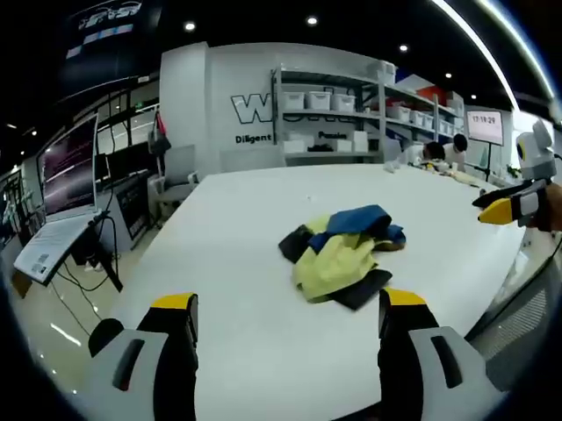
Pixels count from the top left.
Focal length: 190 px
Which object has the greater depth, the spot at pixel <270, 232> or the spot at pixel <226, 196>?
The spot at pixel <226, 196>
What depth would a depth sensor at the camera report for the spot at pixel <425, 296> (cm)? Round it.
22 centimetres
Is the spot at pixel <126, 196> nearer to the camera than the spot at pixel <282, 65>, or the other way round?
The spot at pixel <126, 196>
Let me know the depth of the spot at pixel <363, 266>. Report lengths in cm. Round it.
28 centimetres
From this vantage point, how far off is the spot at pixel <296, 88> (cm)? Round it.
242 centimetres
